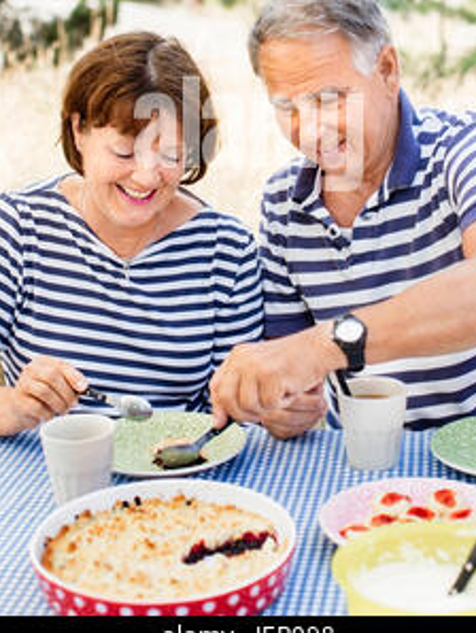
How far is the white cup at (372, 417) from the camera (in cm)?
148.1
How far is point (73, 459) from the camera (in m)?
1.383
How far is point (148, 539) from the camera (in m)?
1.174
